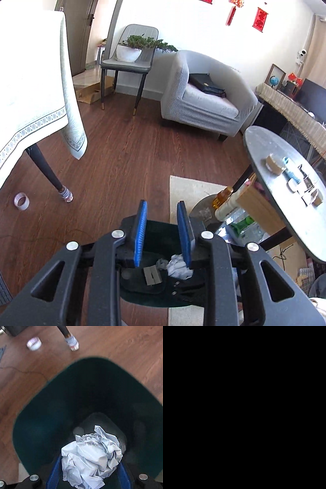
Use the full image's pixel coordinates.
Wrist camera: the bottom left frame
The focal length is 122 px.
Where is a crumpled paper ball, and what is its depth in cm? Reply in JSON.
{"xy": [91, 461], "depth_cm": 9.3}
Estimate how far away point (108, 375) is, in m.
0.22
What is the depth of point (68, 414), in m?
0.33
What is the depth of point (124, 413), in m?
0.31
